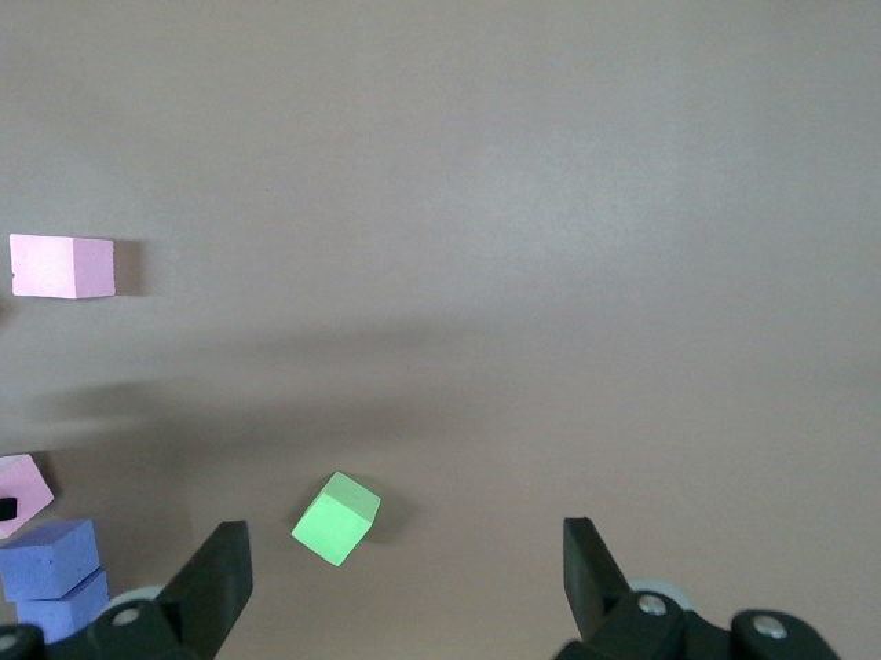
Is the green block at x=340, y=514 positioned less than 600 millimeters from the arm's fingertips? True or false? true
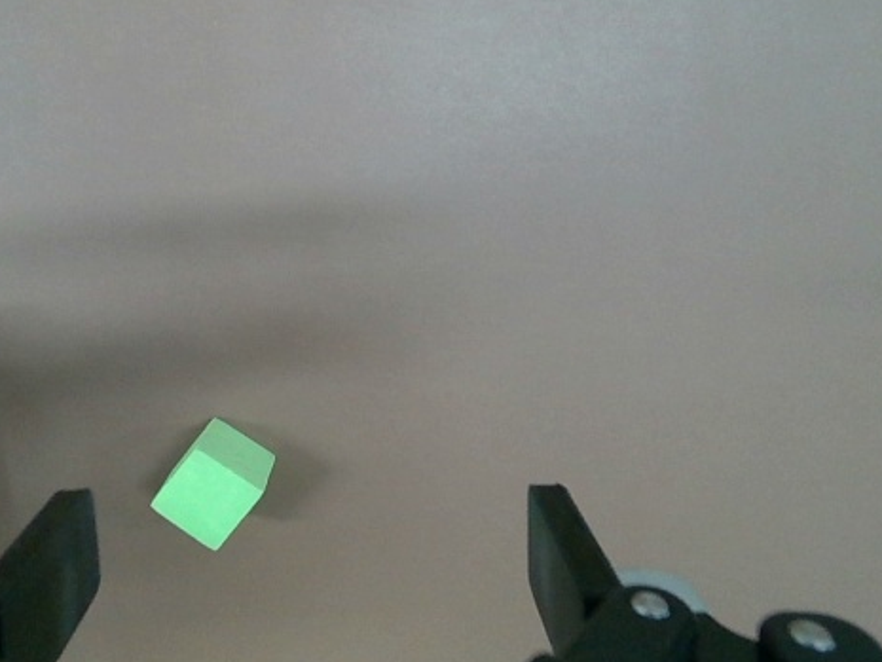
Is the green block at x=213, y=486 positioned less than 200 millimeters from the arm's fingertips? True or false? false
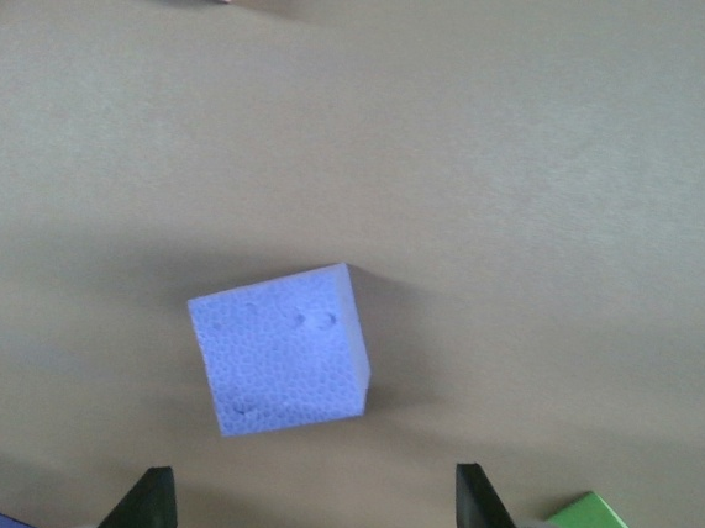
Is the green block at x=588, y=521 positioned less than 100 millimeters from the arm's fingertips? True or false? false
